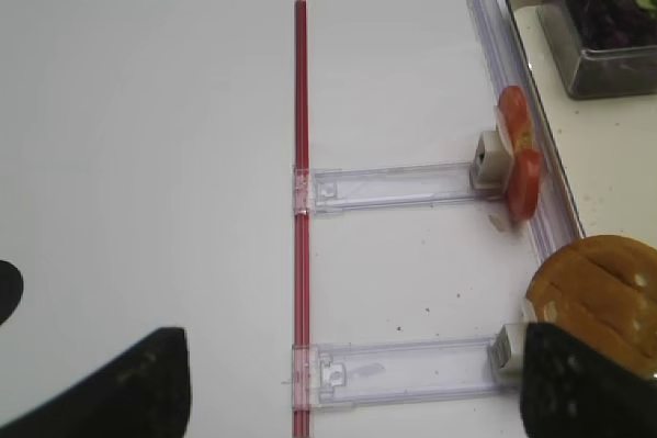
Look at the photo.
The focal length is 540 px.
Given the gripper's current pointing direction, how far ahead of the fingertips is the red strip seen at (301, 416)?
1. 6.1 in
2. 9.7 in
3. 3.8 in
1
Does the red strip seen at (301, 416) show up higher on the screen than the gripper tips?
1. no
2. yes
1
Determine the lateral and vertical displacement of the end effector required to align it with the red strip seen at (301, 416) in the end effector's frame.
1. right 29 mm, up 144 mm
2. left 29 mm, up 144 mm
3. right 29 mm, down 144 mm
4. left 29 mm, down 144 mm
4
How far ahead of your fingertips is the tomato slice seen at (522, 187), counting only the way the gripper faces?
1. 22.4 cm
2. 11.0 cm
1
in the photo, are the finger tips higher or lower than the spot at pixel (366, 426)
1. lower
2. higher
2
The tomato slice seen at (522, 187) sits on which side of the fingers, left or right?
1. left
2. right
2
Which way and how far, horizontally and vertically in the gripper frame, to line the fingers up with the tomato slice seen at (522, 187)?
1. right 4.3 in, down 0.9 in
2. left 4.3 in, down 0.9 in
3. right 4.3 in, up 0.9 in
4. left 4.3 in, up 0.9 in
1
